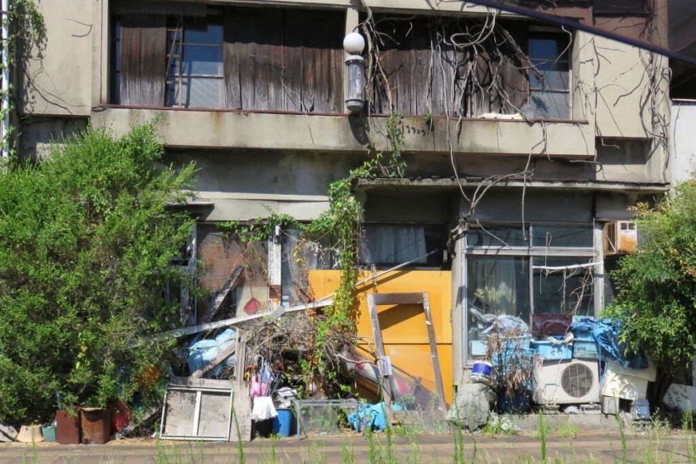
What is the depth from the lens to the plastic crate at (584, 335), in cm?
1225.0
